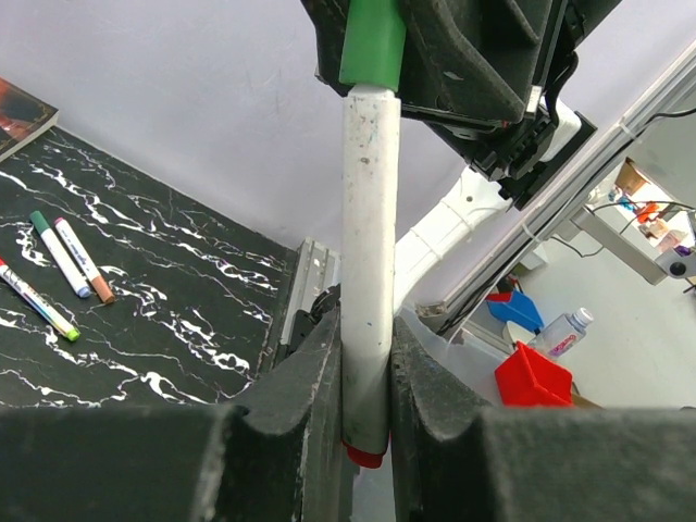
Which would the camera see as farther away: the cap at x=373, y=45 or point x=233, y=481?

the cap at x=373, y=45

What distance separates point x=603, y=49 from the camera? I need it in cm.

about 64.2 centimetres

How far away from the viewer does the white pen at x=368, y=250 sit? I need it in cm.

about 10.7 centimetres

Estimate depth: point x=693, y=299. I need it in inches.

about 90.9 inches

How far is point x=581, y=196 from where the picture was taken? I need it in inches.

about 28.4 inches

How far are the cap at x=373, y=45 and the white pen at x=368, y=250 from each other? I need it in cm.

about 4.3 centimetres

